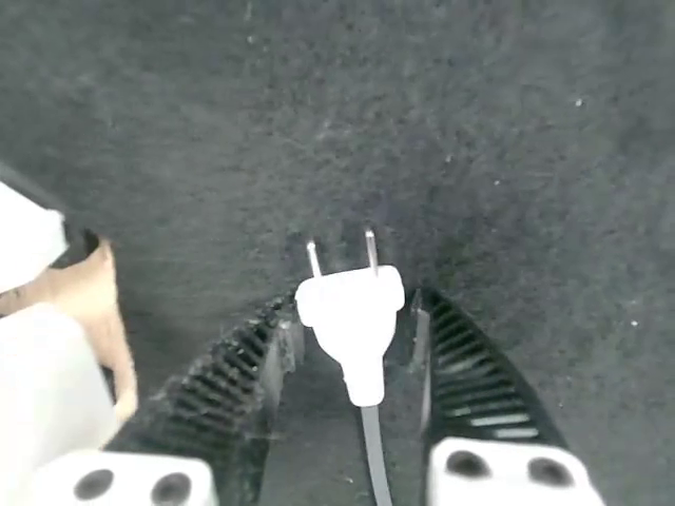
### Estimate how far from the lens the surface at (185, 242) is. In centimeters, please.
Estimated at 10.9 centimeters.

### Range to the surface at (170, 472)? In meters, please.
The surface at (170, 472) sits about 0.073 meters away.

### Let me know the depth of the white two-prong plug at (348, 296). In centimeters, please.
Maybe 11.0 centimeters.

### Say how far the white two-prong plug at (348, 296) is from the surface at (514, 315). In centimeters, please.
They're about 4.4 centimeters apart.

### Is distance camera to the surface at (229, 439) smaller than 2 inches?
No.

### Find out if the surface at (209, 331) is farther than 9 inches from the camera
No.

